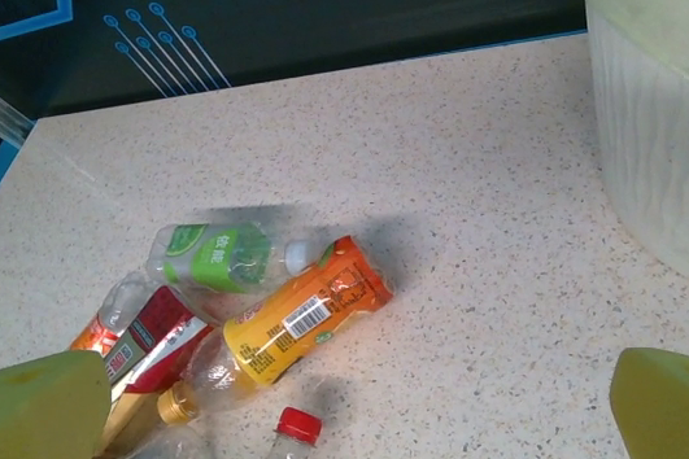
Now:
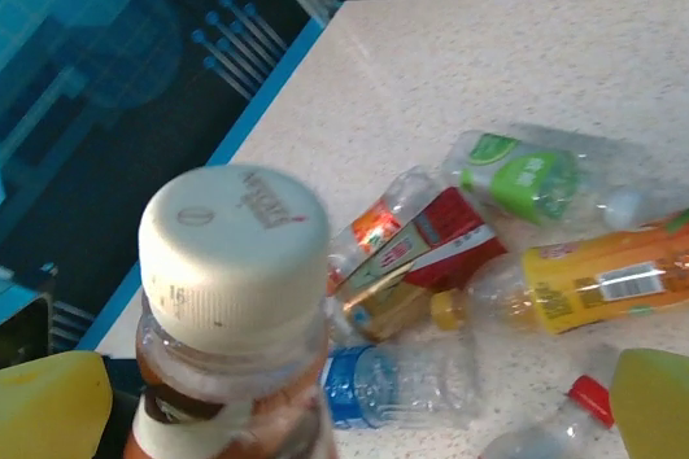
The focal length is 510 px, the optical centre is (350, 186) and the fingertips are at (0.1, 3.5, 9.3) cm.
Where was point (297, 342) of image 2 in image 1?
out of view
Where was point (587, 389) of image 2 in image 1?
[289, 418]
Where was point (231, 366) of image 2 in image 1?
out of view
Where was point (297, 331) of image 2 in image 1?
out of view
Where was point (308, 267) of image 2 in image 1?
out of view
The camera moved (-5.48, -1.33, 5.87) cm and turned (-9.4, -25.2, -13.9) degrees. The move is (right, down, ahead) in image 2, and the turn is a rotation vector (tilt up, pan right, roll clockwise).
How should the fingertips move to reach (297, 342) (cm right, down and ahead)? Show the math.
In image 1: out of view, so can't triangulate
Depth by eye ~ 9.3 cm
Right of the camera = (x - centre x) * depth / focal length = (297 - 350) * 9.3 / 510 = -1.0 cm
Down from the camera = (y - centre y) * depth / focal length = (342 - 186) * 9.3 / 510 = 2.8 cm
Offset = (right, down, depth) - fingertips = (-1.0, 2.8, 9.3) - (0.1, 3.5, 9.3) = (-1.1, -0.7, 0.0) cm
Between the fingers? yes
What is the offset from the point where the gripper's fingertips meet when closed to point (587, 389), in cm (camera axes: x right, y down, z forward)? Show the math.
In image 1: (289, 418)
Lens distortion: small
Corrected for the turn = (289, 418) rotated by (9.4, 25.2, 13.9) degrees = (471, 334)
Parallax in x = 471 - 587 = -116 px
Pixels from centre = 471 - 350 = 121 px
Depth = (focal length * move right - pixels from centre * move ahead) / parallax = (510 * (-5.48) - 121 * 5.87) / (-116) = (-2794.8 - 710.27) / (-116) = -3505.07 / (-116) = 30.2 cm
Right of the camera ~ 14.2 cm
Down from the camera ~ 12.2 cm
Offset = (right, down, depth) - fingertips = (14.2, 12.2, 30.2) - (0.1, 3.5, 9.3) = (14.1, 8.7, 20.9) cm
Between the fingers? no
